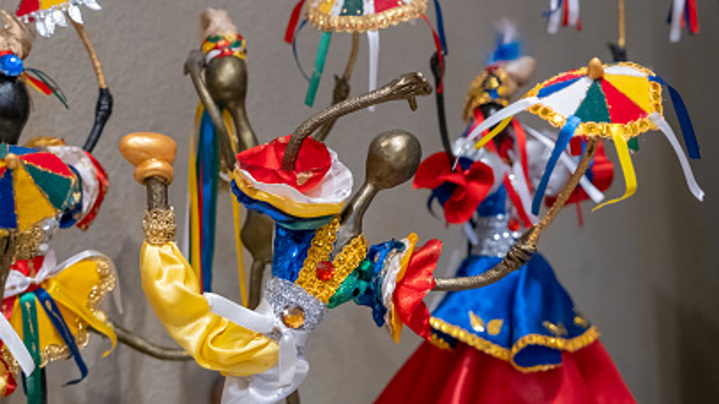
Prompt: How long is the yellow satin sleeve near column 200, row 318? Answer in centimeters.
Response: 8.9 centimeters

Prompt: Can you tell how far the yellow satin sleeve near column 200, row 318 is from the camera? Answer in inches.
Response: 33.2 inches

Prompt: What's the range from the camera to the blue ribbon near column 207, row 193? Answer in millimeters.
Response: 993 millimeters

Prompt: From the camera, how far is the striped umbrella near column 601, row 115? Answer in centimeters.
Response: 85.3 centimeters

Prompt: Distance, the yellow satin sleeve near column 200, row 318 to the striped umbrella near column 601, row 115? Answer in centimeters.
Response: 23.6 centimeters

